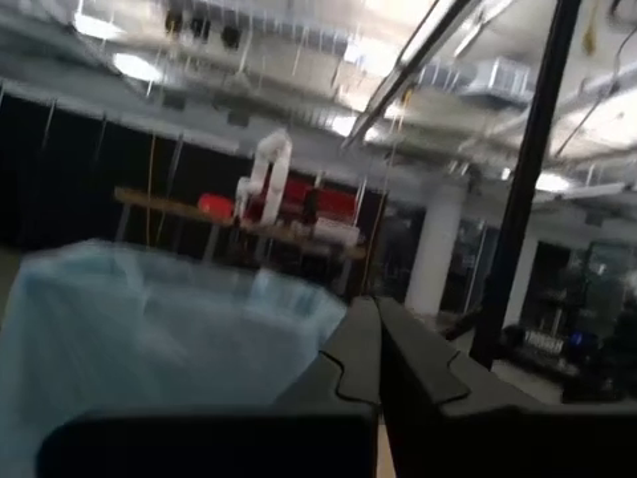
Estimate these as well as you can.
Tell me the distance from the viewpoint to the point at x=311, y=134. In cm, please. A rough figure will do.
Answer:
Estimated at 496 cm.
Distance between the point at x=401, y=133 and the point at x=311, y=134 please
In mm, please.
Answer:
1070 mm
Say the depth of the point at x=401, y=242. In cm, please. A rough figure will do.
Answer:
The point at x=401, y=242 sits about 498 cm away.
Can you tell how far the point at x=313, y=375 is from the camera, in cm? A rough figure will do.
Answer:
7 cm or so.
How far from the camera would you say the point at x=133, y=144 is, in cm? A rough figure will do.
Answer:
Roughly 460 cm from the viewpoint.
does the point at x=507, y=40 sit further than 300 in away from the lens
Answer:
no
